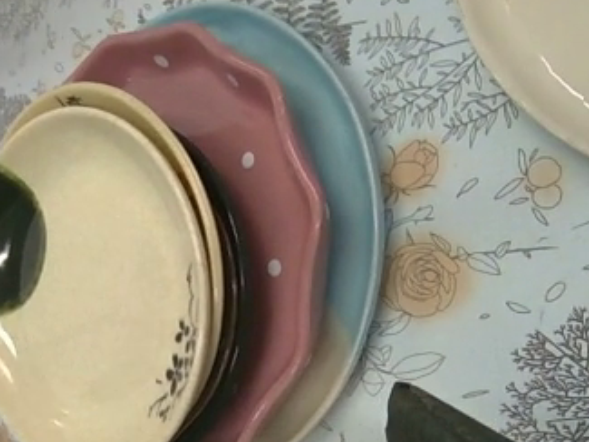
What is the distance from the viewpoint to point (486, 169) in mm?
248

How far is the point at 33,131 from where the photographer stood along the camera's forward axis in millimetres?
293

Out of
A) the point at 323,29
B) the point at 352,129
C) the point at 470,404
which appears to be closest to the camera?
the point at 470,404

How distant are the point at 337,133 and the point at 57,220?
0.127 m

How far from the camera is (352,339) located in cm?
25.7

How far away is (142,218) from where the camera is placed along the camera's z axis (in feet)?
0.901

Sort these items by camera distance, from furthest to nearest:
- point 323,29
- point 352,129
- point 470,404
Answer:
point 323,29 → point 352,129 → point 470,404

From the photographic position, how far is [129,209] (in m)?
0.279

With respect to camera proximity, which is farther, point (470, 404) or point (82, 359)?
point (82, 359)

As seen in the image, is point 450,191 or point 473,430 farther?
point 450,191

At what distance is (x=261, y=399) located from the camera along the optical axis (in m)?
0.261

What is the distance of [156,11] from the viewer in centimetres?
34.9

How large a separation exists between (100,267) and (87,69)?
0.096m

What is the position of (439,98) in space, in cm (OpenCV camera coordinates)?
(4.9, -4.1, 26.0)

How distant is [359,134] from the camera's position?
263mm

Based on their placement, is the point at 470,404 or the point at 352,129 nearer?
the point at 470,404

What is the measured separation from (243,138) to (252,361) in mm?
87

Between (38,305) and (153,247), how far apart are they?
78 mm

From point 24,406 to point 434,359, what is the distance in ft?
0.589

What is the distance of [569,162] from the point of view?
9.21 inches

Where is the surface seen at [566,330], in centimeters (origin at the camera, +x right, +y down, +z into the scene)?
(8.2, 3.4, 22.8)

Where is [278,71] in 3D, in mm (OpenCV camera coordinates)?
(-7, -58, 291)

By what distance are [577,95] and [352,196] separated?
7.7 cm
